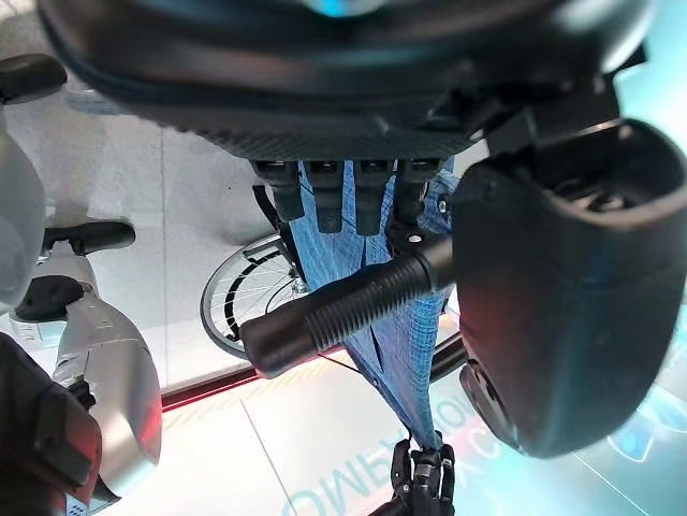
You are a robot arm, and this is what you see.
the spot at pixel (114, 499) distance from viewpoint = 29.5 centimeters.
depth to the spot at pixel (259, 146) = 7.2 centimeters.
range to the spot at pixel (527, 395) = 7.0 centimeters.
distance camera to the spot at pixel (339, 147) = 7.0 centimeters.
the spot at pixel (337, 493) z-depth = 97.4 centimeters.
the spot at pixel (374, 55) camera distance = 4.7 centimeters.
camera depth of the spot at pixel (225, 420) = 112.2 centimeters.
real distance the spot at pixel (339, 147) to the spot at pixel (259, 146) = 1.8 centimeters.
